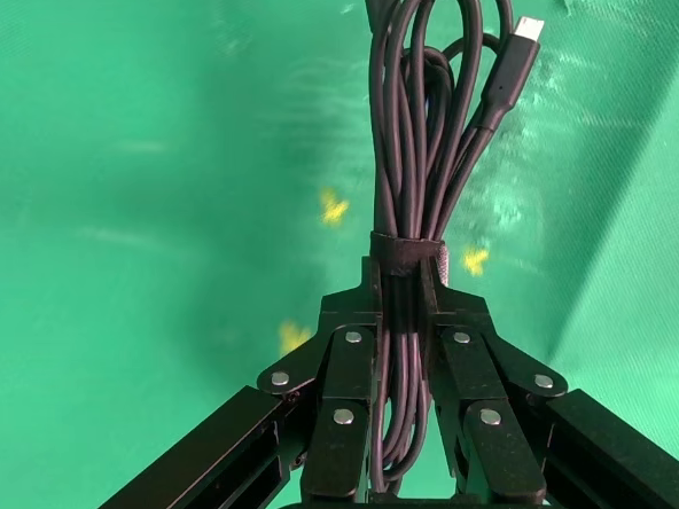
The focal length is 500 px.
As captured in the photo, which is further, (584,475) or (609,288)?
(609,288)

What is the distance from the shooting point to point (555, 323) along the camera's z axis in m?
0.216

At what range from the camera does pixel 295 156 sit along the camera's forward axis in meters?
0.218

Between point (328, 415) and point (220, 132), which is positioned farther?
point (220, 132)

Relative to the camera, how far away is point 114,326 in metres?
0.237

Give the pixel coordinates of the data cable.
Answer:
(423, 155)

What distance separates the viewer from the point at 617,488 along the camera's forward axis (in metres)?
0.082

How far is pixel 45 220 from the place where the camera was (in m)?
0.233

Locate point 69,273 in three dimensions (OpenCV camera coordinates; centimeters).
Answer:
(-12.3, 0.9, 23.6)

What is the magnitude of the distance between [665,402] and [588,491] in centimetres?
16.3

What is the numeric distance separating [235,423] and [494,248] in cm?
15.2

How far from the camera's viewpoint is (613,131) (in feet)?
0.666

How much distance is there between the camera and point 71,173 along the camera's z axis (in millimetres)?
229

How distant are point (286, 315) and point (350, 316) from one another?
97 millimetres

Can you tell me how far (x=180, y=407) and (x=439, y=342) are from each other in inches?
6.32

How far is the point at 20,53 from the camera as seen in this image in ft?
0.732

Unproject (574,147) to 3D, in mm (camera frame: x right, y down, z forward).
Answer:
(100, -46, 206)

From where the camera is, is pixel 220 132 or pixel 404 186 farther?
pixel 220 132
